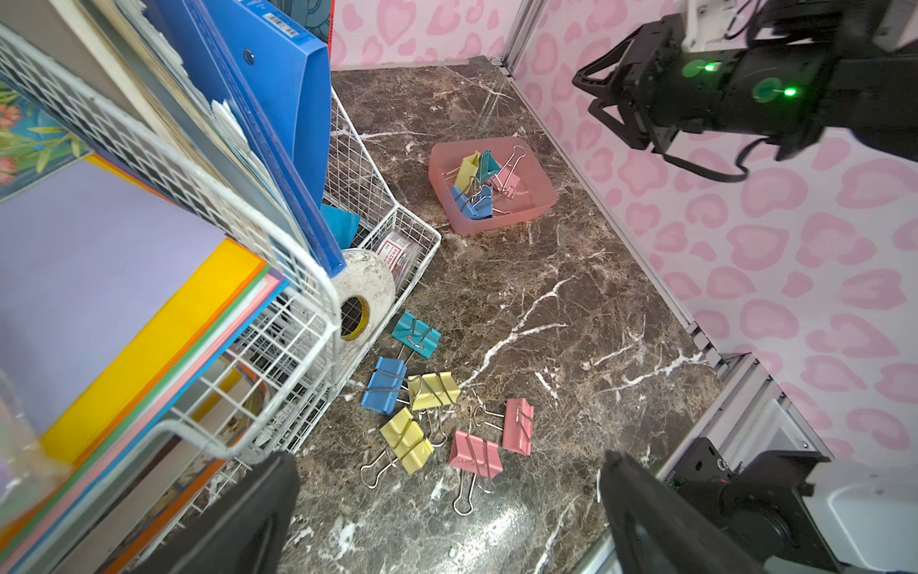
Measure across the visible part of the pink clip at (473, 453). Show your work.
Real size ≈ 5.5 cm
Endpoints: (452, 447), (501, 463)
Apparent size = √((501 − 452)² + (463 − 447)²) = 52 px
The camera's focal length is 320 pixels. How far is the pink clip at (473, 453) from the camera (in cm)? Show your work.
Depth = focal length × real size ÷ apparent size = 320 × 5.5 ÷ 52 = 33.8 cm
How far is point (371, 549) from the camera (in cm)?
28.6
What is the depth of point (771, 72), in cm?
22.7
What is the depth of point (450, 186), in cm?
45.0
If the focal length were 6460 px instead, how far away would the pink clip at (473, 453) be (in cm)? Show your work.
Depth = focal length × real size ÷ apparent size = 6460 × 5.5 ÷ 52 = 683.3 cm
